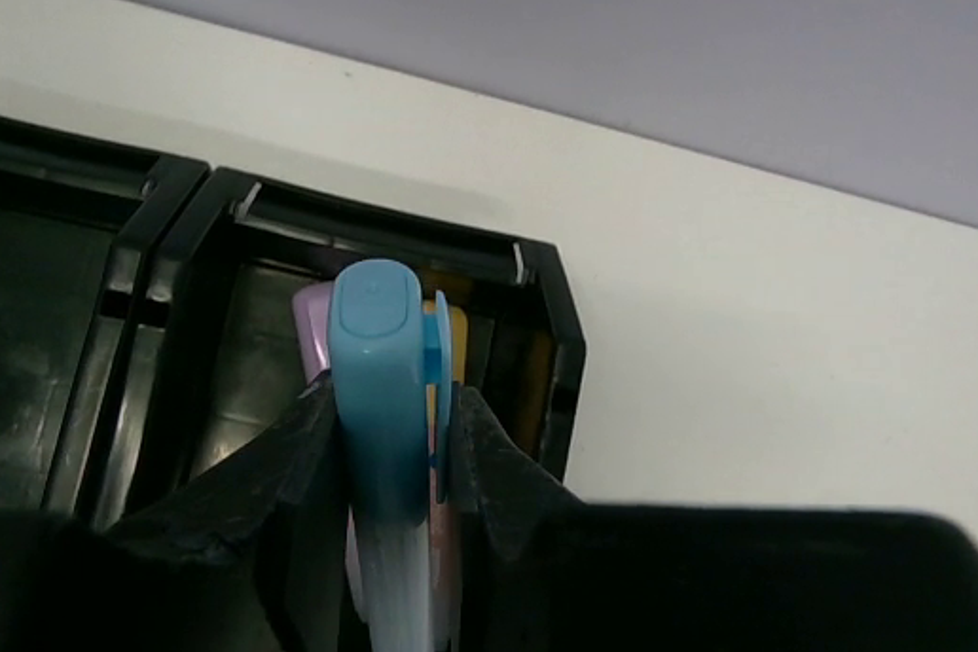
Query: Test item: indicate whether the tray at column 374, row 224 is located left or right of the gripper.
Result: left
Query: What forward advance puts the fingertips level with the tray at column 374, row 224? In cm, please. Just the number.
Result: 9.7
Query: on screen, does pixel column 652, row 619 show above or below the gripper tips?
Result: below
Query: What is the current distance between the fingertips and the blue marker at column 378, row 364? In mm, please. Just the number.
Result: 43
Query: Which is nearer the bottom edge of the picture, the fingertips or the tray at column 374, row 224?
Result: the fingertips
